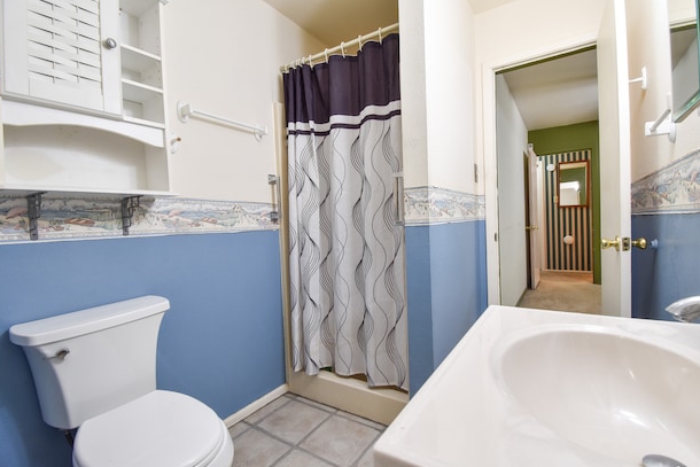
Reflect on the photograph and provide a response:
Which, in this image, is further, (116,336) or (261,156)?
(261,156)

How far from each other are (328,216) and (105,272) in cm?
106

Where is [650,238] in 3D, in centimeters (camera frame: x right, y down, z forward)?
(123, 2, 127)

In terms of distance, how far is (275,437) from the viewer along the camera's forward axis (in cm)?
156

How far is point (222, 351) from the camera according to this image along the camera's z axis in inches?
63.9

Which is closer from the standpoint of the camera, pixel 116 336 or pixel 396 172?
pixel 116 336

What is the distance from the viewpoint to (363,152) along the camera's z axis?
1705 mm

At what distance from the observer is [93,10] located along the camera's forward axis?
43.2 inches

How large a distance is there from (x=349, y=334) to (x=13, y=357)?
132cm

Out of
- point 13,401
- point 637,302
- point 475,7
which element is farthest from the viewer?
point 475,7

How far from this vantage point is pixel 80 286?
1.18 metres

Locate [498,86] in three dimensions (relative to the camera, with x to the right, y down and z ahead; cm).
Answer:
(120, -118, 254)

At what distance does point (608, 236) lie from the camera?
1432 mm

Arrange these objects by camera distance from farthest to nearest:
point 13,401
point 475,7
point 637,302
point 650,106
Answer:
1. point 475,7
2. point 637,302
3. point 650,106
4. point 13,401

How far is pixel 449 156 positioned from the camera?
5.21 feet

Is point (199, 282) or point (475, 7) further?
point (475, 7)

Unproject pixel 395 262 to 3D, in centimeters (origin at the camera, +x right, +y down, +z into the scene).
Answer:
(24, 15, 163)

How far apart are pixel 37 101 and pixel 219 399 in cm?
142

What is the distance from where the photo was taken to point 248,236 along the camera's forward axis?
1.76m

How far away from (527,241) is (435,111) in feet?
10.1

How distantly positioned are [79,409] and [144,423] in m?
0.23

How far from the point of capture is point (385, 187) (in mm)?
1653

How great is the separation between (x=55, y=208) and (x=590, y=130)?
5.27 metres
